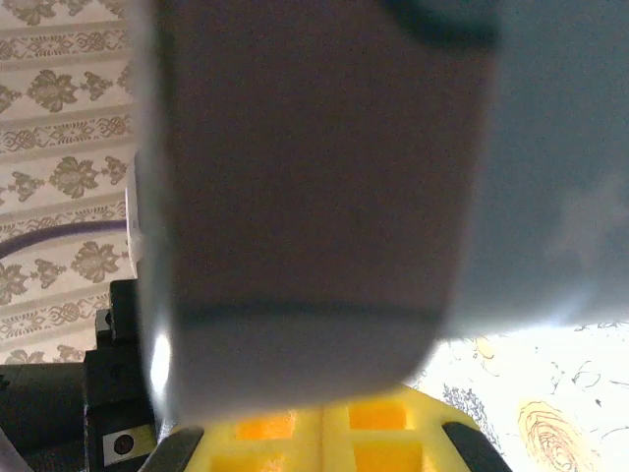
Question: depth from camera for pixel column 501, row 404
Answer: 0.157 metres

Question: Tell me how far it is between pixel column 4, row 204 and pixel column 55, row 328.
Answer: 0.211 metres

Question: I'd like the distance from the camera to pixel column 84, row 58.
Answer: 0.624 metres

Question: I'd like the distance from the camera to pixel column 590, row 456.
Answer: 0.120 metres

Question: Give the depth of pixel column 4, row 204 relative to the camera.
Answer: 0.592 metres

Question: Could you estimate how far pixel column 55, row 328 is from the camera?
Answer: 0.605 metres

Question: Depth-wise, pixel column 545, row 404 or pixel column 62, row 116: which comes first?
Answer: Pixel column 545, row 404

